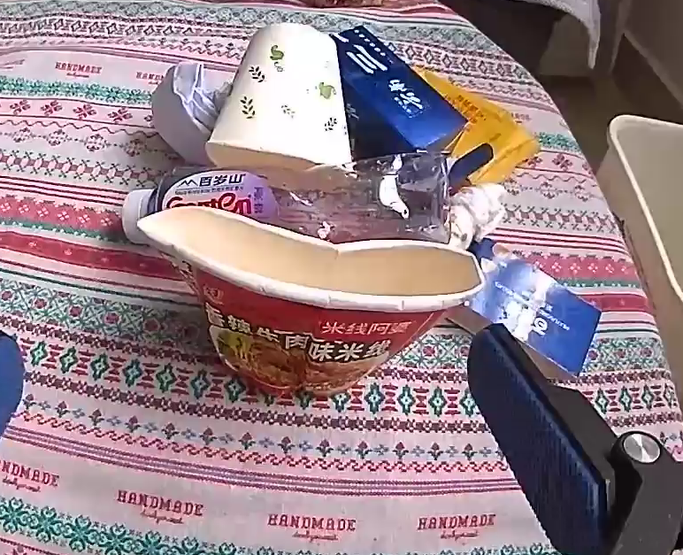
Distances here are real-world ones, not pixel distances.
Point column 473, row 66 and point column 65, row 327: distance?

approx. 40.0 cm

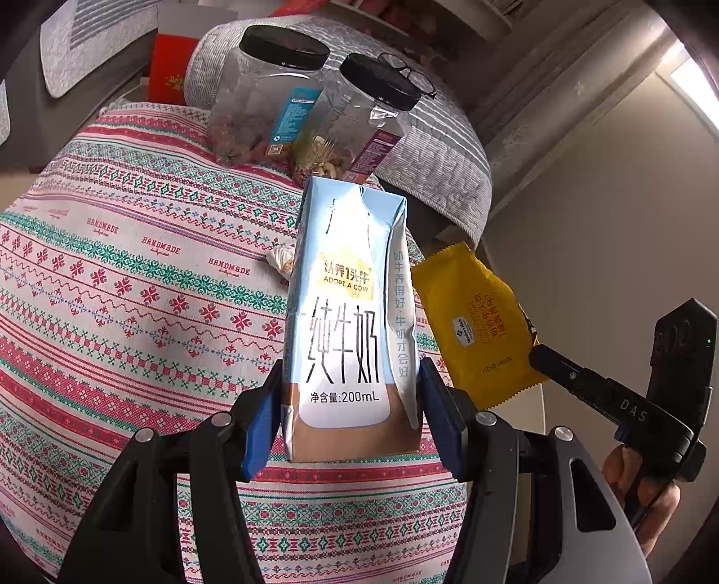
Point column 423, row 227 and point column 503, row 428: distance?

approx. 51.9 cm

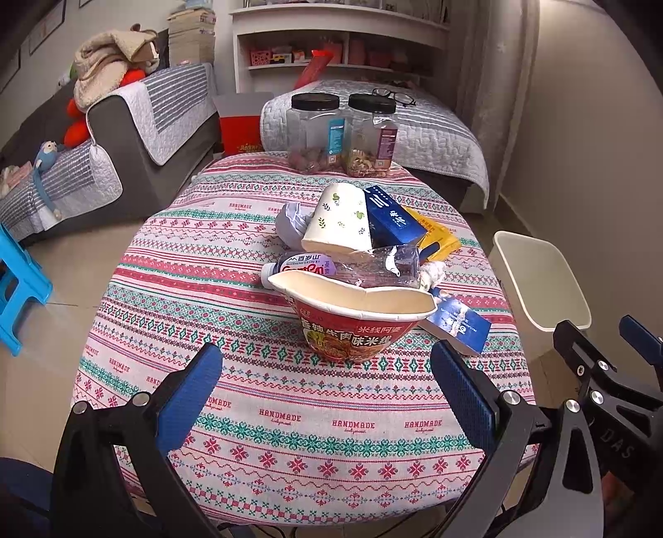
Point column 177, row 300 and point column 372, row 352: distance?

approx. 24.9 cm

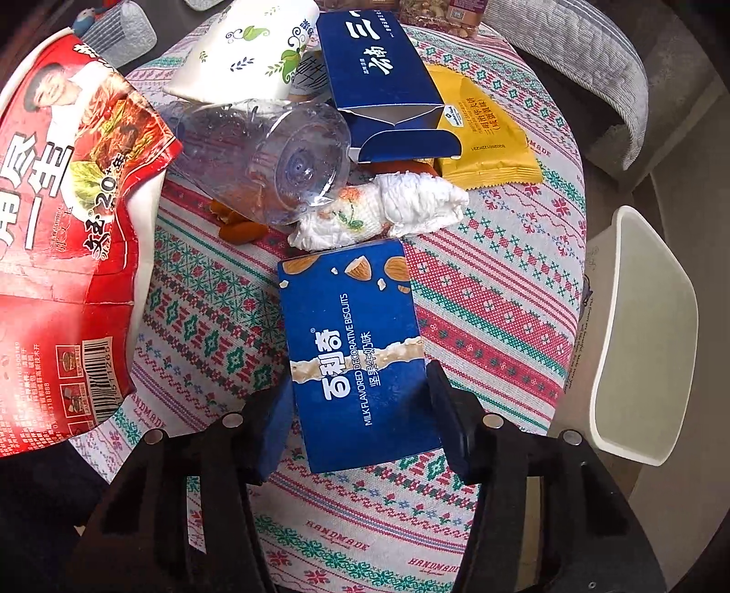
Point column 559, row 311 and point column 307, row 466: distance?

approx. 17.7 cm

